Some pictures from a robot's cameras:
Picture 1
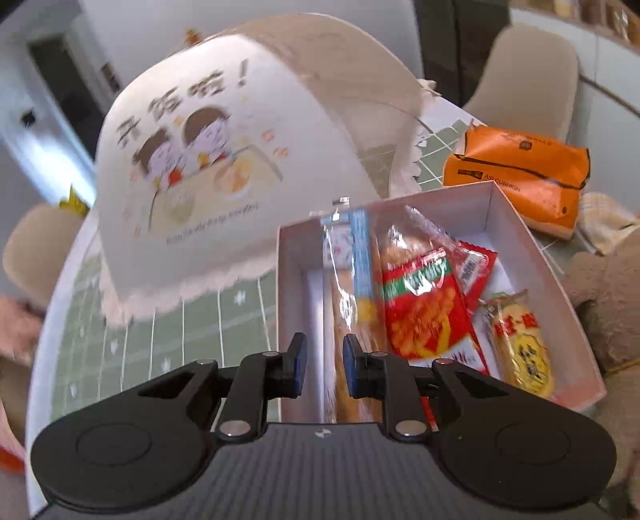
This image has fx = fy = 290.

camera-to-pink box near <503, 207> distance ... 21.4 cm
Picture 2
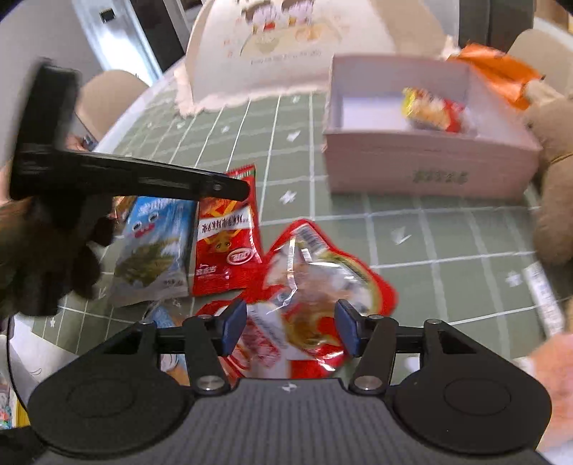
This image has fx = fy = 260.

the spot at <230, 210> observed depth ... 23.9 cm
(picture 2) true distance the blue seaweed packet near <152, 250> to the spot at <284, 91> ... 31.4 cm
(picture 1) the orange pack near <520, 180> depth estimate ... 23.7 cm
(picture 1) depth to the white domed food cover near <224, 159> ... 28.9 cm
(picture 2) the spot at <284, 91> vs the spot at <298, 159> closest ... the spot at <298, 159>
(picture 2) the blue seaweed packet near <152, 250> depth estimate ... 23.0 cm
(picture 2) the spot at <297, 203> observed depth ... 24.5 cm
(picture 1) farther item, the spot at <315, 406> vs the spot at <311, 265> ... the spot at <311, 265>
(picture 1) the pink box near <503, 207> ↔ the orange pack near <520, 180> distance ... 6.0 cm
